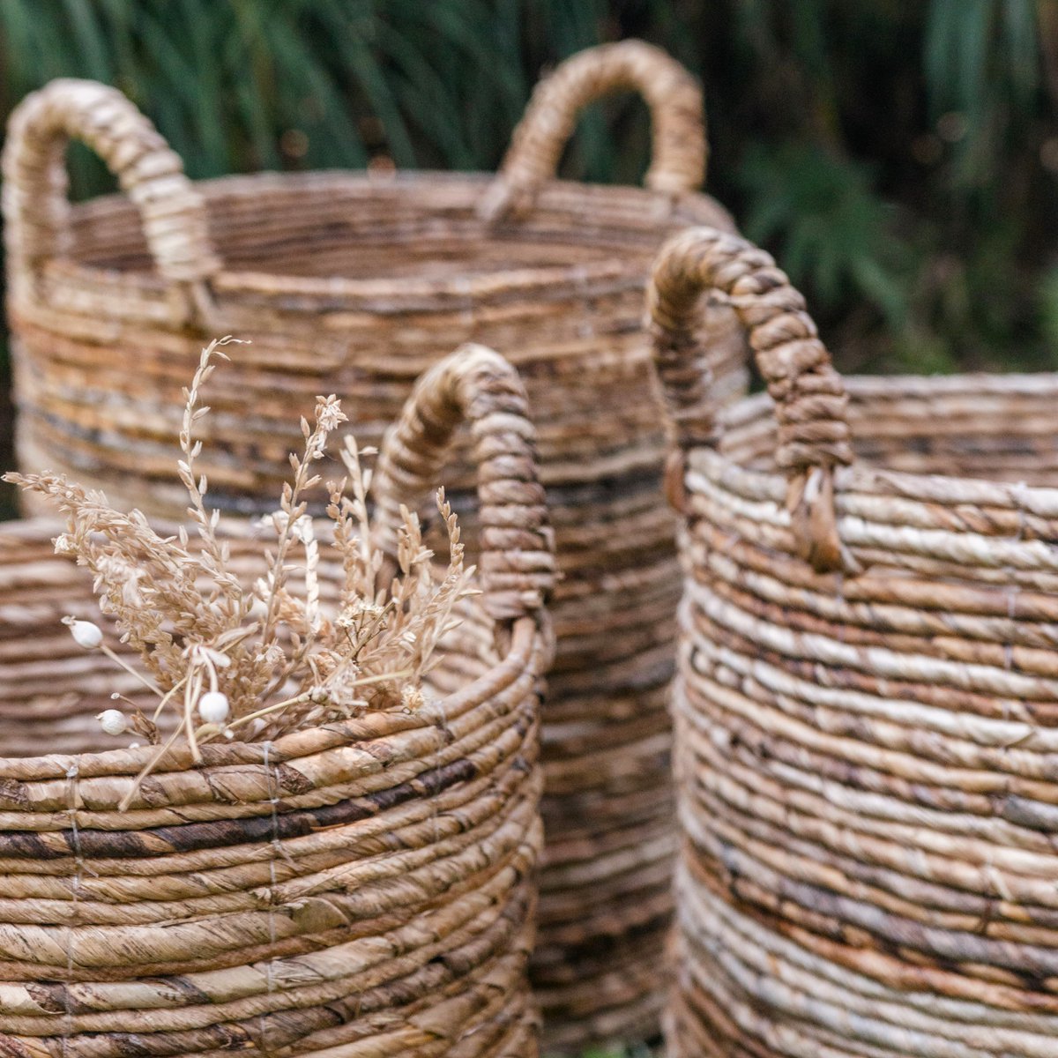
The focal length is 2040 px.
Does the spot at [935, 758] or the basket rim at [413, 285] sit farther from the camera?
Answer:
The basket rim at [413, 285]
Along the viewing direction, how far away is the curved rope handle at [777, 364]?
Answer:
Around 94.1 cm
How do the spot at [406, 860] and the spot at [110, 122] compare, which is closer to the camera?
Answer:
The spot at [406, 860]
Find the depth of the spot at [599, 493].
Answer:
Around 122.0 cm
